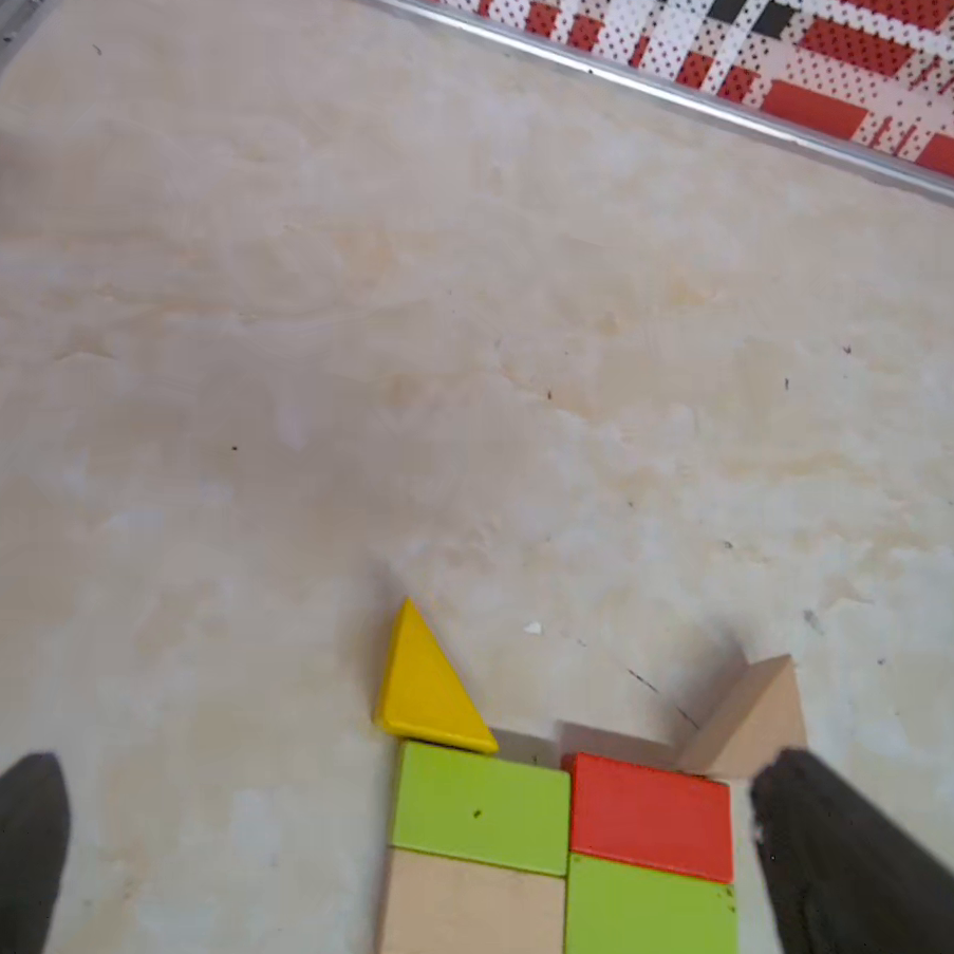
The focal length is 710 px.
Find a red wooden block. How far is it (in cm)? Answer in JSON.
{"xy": [650, 818], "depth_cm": 25.1}
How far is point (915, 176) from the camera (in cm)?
47.9
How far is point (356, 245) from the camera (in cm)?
35.7
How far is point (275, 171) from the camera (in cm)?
37.0
